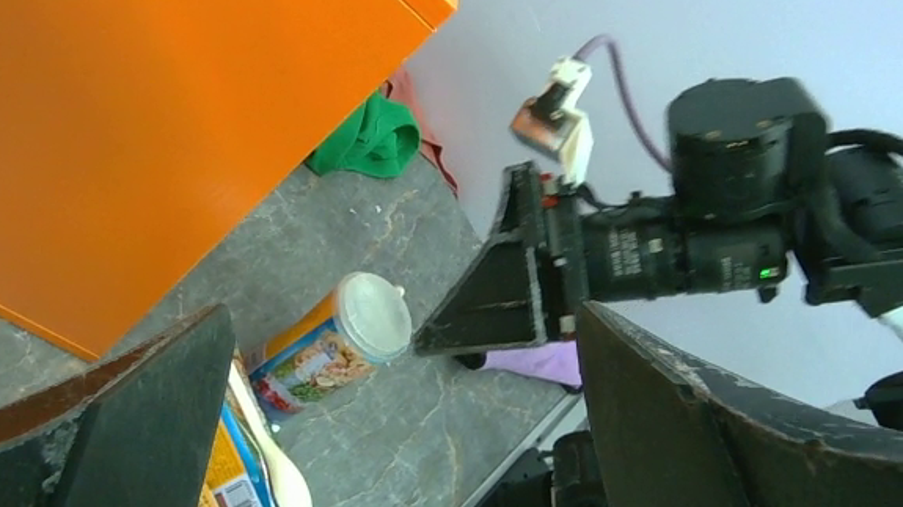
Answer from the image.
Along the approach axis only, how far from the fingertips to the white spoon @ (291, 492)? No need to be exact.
4 cm.

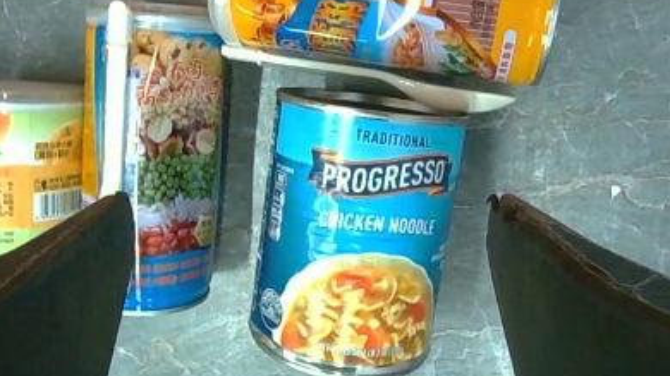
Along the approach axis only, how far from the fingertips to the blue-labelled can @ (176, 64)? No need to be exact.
13 cm.

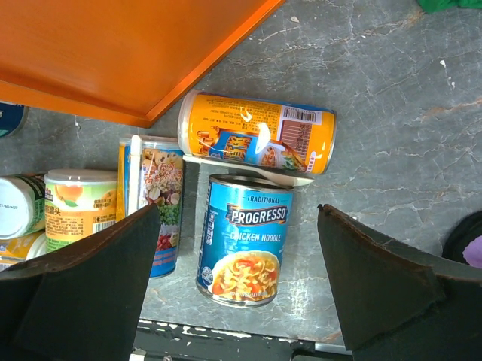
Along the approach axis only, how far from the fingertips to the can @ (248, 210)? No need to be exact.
6 cm.

